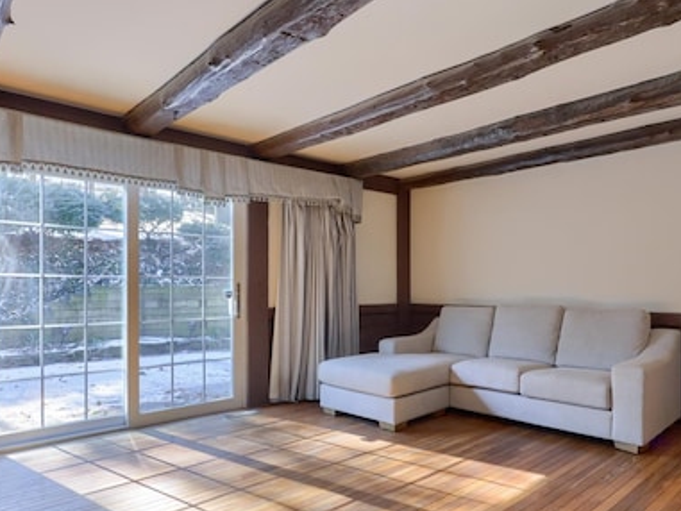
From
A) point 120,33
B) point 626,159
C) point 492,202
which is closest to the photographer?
point 120,33

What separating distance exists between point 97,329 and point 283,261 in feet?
5.34

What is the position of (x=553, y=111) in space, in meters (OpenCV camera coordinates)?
(1.48, -0.99, 3.75)

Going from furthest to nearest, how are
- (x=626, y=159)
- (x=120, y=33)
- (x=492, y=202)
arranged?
(x=492, y=202), (x=626, y=159), (x=120, y=33)

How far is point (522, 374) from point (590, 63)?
2.19 metres

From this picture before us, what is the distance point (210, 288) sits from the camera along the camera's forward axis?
14.8ft

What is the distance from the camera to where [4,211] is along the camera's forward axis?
11.7 feet

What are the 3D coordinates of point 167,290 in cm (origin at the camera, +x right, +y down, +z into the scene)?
(-135, 28, 425)

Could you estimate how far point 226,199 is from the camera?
446 centimetres

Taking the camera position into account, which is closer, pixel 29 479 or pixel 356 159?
pixel 29 479

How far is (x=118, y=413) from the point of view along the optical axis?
4.01 meters

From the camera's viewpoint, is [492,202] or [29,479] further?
[492,202]

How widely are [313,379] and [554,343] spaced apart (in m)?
2.16

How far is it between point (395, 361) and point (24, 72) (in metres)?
3.21

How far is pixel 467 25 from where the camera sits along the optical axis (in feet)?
8.59

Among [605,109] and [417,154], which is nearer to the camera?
[605,109]

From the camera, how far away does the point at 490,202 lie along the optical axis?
5230mm

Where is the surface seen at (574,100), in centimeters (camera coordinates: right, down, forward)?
(157, -103, 361)

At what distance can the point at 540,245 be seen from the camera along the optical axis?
15.8 ft

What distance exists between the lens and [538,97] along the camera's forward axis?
11.6 feet

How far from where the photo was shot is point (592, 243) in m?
4.50

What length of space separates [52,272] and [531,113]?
3528 millimetres

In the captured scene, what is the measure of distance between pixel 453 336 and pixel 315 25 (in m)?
3.33
